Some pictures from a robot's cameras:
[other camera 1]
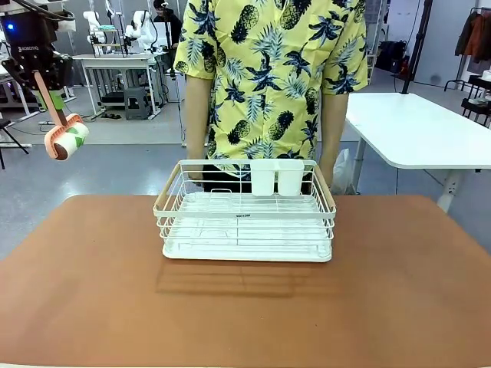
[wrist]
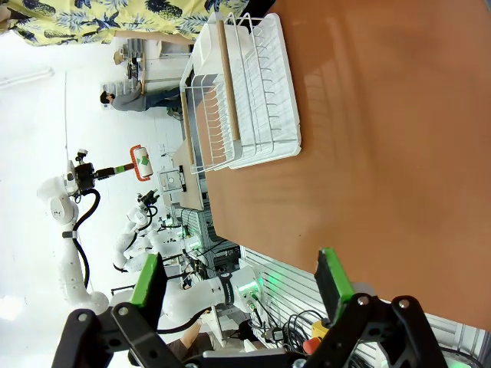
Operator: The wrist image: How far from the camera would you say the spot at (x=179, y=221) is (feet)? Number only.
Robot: 9.5
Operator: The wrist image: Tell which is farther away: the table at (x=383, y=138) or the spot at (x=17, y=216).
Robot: spot at (x=17, y=216)
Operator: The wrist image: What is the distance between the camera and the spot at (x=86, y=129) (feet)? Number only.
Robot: 10.5
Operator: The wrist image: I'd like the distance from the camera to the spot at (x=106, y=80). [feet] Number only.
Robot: 10.8
